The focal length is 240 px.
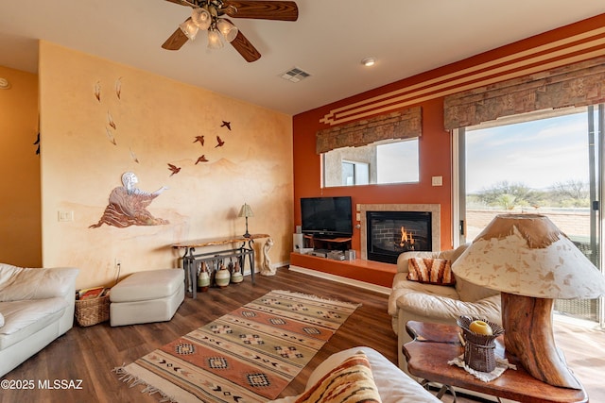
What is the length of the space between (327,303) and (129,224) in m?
2.73

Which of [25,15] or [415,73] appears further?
[415,73]

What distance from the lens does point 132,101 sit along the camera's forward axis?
3.09m

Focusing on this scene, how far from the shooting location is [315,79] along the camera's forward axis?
11.2 feet

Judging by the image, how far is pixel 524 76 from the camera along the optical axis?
8.36 ft

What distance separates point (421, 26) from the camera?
7.72 feet

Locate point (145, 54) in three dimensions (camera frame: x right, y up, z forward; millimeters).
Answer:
(-1856, 1739, 2783)

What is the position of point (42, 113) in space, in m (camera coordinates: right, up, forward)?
(-2.78, 0.94, 2.52)

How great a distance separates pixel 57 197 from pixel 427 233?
4.49 metres

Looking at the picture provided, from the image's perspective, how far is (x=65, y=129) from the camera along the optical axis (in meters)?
2.65

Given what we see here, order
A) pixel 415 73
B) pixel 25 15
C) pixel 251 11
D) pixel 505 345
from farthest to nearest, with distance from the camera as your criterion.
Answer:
pixel 415 73 → pixel 25 15 → pixel 251 11 → pixel 505 345

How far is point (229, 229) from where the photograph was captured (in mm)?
4020

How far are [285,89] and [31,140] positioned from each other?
3.64 metres

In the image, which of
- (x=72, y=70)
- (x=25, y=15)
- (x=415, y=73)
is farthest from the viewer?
(x=415, y=73)

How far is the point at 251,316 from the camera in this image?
263cm

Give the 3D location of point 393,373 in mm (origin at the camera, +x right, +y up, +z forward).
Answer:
(345, -651, 893)

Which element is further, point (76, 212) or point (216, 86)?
point (216, 86)

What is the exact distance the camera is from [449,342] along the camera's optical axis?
1175 millimetres

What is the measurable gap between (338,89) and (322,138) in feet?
3.03

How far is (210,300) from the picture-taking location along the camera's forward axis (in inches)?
122

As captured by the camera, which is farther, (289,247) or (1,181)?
(289,247)

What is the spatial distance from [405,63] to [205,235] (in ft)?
12.2

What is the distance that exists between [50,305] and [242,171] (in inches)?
111
